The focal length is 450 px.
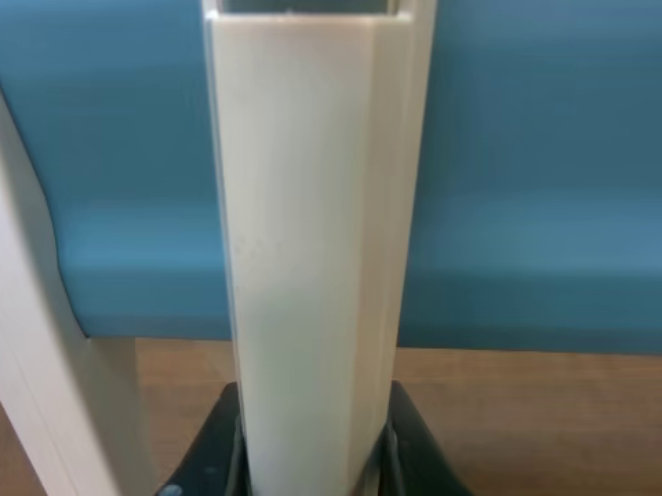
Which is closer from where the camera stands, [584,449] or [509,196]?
[509,196]

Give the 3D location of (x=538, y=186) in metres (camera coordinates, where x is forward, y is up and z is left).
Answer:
(0.072, 0.010, -0.033)

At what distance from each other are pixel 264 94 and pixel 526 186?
1.78 inches

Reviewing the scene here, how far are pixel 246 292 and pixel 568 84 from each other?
0.179 feet

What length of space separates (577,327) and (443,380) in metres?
0.254

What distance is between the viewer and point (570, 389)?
0.309 m

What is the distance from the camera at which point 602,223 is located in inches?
2.92

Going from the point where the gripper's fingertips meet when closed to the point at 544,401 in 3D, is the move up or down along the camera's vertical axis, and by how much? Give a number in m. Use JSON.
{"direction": "down", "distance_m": 0.070}

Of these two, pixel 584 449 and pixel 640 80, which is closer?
pixel 640 80

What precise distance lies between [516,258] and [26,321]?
0.296ft

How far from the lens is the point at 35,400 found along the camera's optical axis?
0.304 ft

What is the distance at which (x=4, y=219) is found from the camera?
7.5 centimetres

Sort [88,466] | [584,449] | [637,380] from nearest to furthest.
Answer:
1. [88,466]
2. [584,449]
3. [637,380]

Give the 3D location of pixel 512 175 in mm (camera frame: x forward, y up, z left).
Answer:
(72, 11, -28)

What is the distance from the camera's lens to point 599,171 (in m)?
0.071

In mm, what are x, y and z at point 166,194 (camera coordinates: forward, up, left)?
(77, 9, 29)

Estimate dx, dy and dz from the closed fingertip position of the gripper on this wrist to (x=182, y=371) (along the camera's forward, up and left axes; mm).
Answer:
(238, -63, 108)

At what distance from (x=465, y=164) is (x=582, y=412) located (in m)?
0.290

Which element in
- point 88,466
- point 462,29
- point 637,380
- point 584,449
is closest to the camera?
point 462,29

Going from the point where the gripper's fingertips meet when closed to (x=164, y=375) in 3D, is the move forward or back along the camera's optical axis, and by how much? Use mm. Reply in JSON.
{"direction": "forward", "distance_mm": 236}

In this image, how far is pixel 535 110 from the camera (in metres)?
0.068

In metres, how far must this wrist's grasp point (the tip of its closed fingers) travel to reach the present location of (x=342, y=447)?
0.030

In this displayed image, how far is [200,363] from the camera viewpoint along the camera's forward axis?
1.123ft

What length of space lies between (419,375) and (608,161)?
273 millimetres

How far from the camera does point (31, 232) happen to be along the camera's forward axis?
0.077 meters

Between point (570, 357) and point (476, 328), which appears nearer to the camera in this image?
point (476, 328)

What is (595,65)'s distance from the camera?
0.213ft
